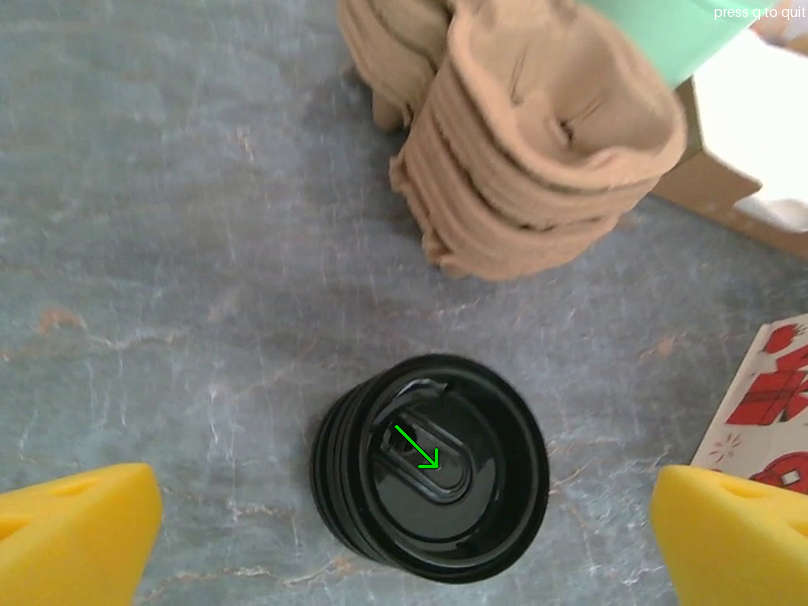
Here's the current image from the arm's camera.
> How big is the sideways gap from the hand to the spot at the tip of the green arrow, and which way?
Right by 1.4 centimeters.
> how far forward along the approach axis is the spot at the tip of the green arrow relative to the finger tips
9.6 centimeters.
